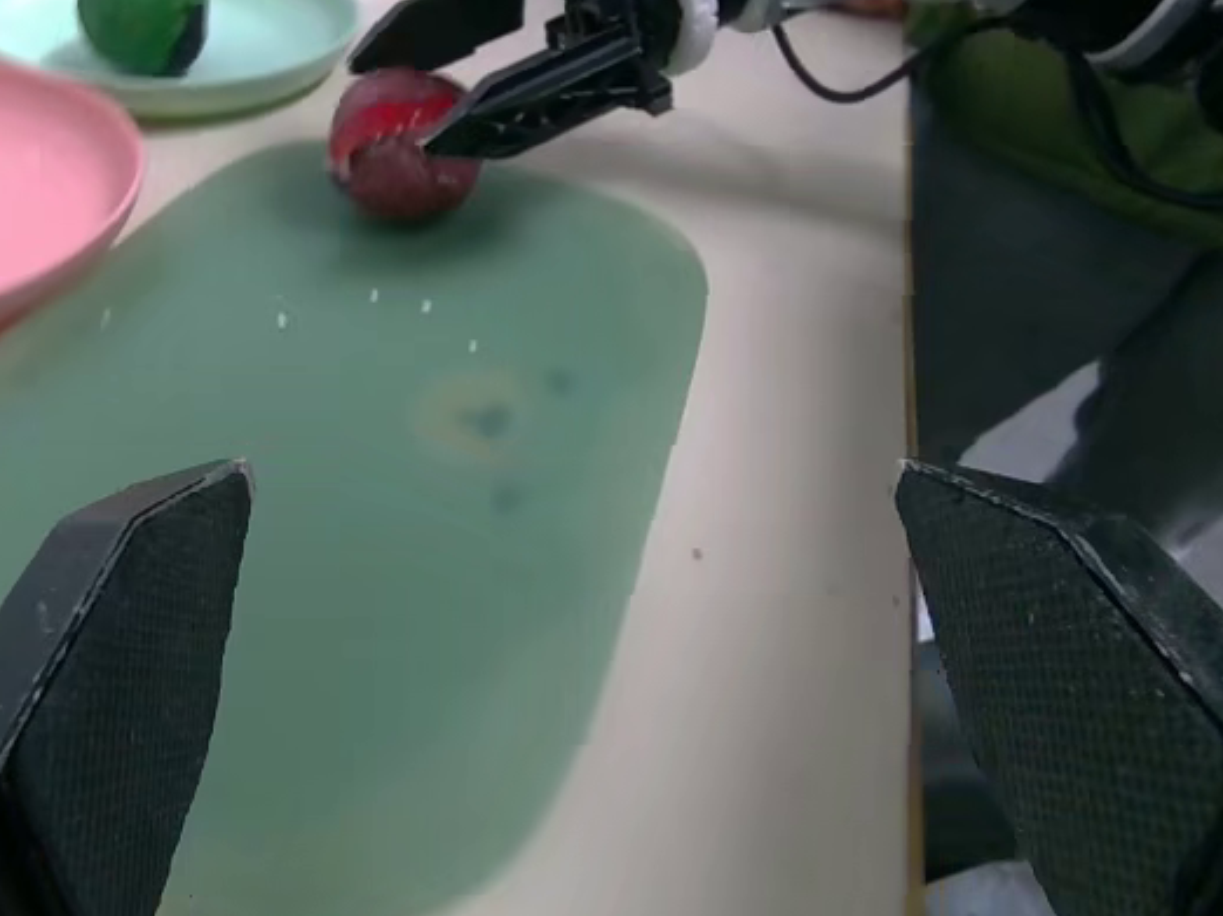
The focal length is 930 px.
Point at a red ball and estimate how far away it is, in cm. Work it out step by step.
Location: (387, 113)
Edges: (383, 72), (417, 220)
Apparent span = √((417 - 383)² + (220 - 72)²) = 152 px
True span ≈ 5.3 cm
Distance from the camera = focal length · true span / apparent span = 930 · 5.3 / 152 = 32.4 cm
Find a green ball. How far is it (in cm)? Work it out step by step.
Location: (144, 3)
Edges: (78, 16), (207, 16)
Apparent span = 207 - 78 = 129 px
True span ≈ 5.6 cm
Distance from the camera = focal length · true span / apparent span = 930 · 5.6 / 129 = 40.4 cm
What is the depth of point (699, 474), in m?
0.277
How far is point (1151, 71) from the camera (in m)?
0.336
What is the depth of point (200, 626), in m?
0.085
